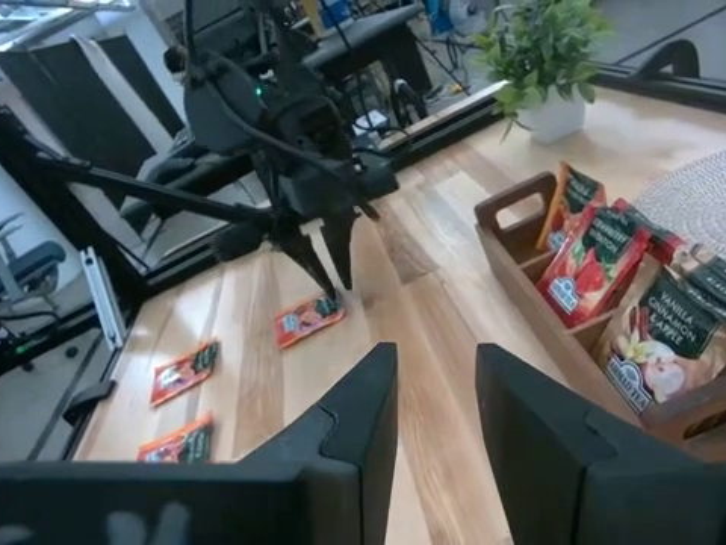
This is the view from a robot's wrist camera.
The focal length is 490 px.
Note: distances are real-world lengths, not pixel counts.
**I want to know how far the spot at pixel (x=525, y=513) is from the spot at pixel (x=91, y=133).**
416.5 cm

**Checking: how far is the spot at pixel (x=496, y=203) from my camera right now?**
39.1 cm

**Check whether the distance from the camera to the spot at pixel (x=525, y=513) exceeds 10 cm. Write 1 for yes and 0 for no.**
0

